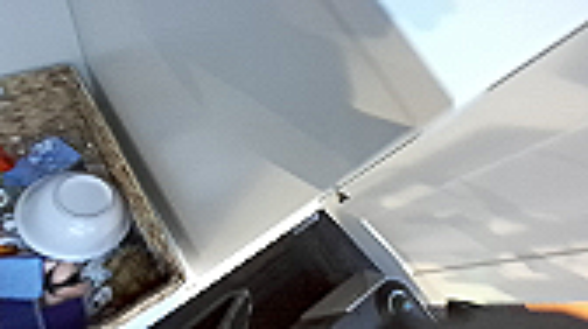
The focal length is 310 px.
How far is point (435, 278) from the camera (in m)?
0.785
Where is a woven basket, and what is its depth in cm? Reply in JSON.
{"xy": [127, 218], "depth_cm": 63.1}
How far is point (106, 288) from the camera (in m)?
0.573
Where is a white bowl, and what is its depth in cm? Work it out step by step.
Pixel: (75, 211)
Opposite edges: (40, 186), (105, 250)
Apparent size = √((105 - 40)² + (250 - 186)²) = 91 px
Actual size ≈ 15.9 cm
Distance from the camera = focal length · actual size / apparent size = 310 · 15.9 / 91 = 54.2 cm
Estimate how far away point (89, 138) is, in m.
0.674
